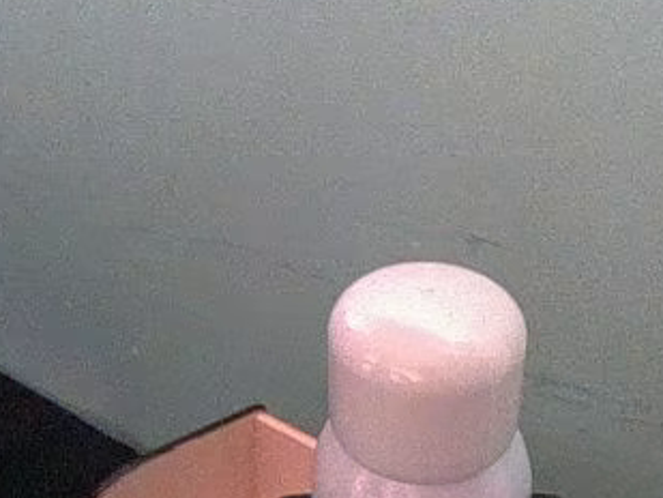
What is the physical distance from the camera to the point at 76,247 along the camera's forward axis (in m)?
0.626

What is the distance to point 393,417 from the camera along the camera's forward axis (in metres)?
0.131

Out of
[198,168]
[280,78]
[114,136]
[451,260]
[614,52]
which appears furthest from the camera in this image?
[114,136]

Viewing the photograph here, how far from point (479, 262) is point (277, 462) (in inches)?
5.29

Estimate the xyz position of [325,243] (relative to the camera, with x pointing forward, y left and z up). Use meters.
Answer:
(0.459, 0.003, 0.003)

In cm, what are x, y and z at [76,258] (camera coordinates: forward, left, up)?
(63.0, 18.6, -0.7)

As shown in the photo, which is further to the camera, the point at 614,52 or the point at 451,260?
the point at 451,260

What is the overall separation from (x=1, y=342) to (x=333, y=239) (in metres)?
0.419

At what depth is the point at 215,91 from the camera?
0.487 metres

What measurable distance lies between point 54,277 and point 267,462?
0.319m

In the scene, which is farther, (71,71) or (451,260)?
(71,71)

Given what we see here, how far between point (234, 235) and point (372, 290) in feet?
1.225

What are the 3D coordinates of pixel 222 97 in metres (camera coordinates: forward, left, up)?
(0.484, 0.061, 0.085)

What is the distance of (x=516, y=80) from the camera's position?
359mm

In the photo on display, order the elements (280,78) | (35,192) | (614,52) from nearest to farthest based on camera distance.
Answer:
(614,52) < (280,78) < (35,192)

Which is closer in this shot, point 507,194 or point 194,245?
point 507,194

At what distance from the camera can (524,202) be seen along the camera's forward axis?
372mm

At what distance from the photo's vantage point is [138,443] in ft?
2.094

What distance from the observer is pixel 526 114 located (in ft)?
1.182

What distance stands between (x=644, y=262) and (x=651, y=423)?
7.3 cm

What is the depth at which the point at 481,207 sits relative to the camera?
1.270 ft

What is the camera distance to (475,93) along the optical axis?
0.374m

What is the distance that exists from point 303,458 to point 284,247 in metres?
0.135
